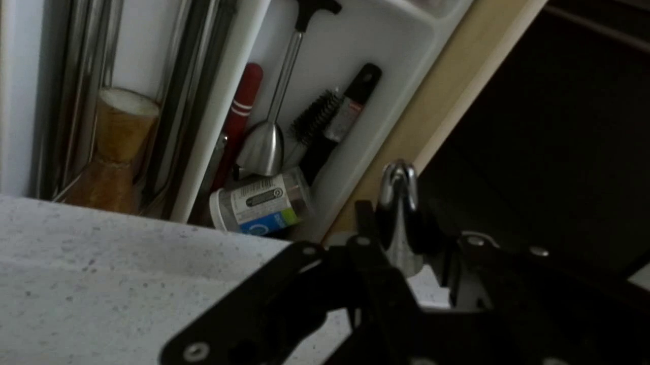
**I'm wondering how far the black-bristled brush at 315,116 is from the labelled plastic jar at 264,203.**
8.1 centimeters

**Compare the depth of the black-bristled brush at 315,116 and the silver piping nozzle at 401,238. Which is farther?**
the black-bristled brush

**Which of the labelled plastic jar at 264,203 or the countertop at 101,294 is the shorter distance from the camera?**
the countertop

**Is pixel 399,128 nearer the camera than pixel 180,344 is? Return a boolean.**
false

